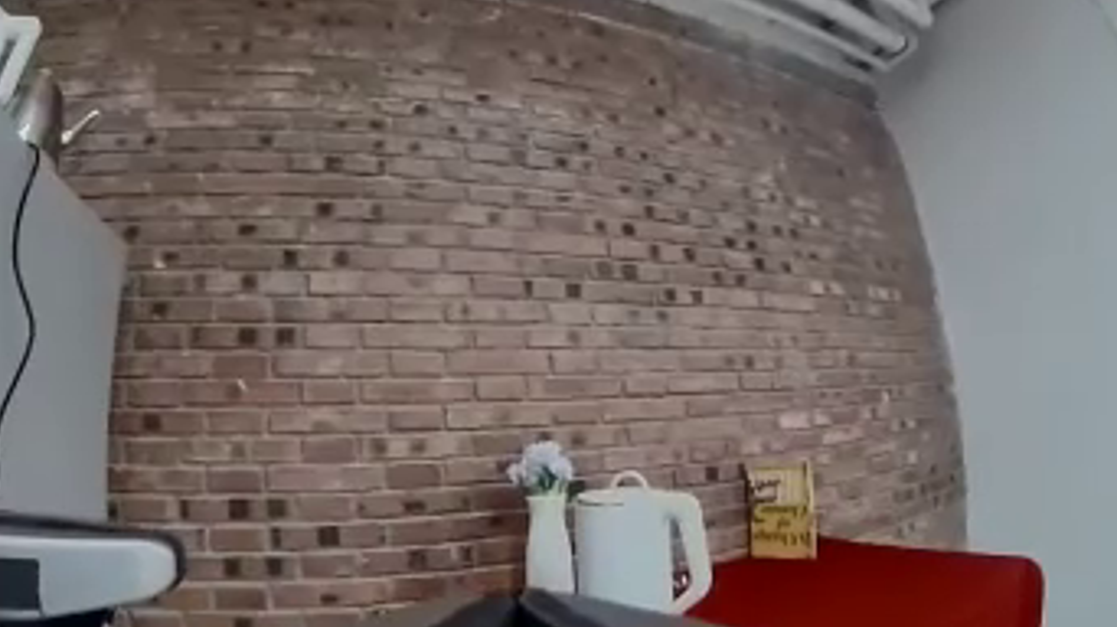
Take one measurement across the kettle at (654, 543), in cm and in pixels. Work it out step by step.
Real span: about 18.7 cm
Edges: (576, 543), (707, 543)
Span in the image = 707 - 576 = 131 px
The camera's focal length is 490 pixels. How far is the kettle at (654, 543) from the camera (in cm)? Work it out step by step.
Depth = focal length * real span / span in the image = 490 * 18.7 / 131 = 69.9 cm
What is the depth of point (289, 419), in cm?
94.6
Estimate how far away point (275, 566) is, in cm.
88.5
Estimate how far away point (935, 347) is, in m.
1.59
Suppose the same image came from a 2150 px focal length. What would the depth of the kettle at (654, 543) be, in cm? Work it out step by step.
Depth = focal length * real span / span in the image = 2150 * 18.7 / 131 = 306.9 cm
